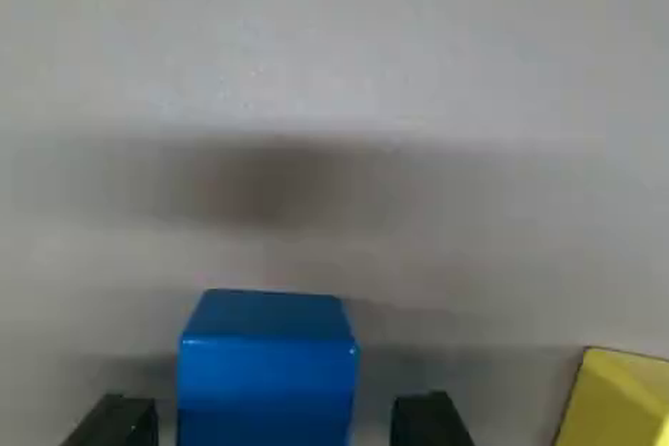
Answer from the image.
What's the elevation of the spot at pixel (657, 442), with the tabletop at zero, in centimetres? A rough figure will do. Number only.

5

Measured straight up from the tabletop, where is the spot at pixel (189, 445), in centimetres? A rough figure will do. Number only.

5

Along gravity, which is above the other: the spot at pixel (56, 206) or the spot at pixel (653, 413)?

spot at pixel (653, 413)

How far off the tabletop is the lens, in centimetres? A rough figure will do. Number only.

19

